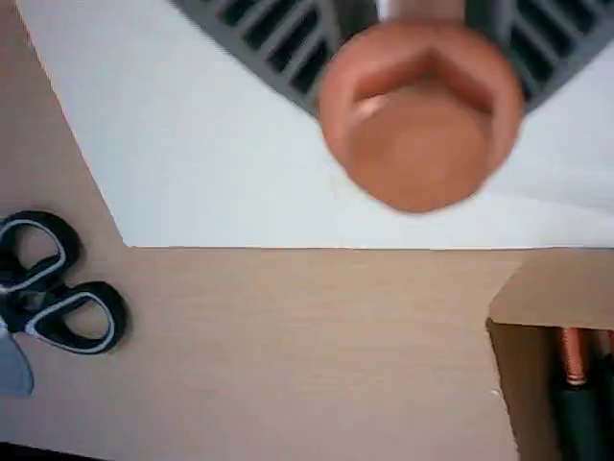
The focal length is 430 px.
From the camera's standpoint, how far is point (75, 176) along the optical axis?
186 millimetres

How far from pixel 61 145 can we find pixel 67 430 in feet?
0.505

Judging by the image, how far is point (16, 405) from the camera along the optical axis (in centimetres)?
22.8

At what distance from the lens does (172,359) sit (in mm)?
207

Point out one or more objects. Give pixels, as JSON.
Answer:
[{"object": "scissors", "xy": [60, 299]}]

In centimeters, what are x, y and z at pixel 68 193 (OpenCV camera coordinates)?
(-10.3, -1.6, 18.9)

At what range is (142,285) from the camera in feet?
0.647

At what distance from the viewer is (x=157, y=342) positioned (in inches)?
8.12

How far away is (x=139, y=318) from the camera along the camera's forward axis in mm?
204

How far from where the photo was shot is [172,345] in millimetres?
205

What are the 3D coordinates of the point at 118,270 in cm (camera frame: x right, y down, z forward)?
(-8.5, 1.8, 19.7)

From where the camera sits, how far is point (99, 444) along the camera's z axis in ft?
0.767
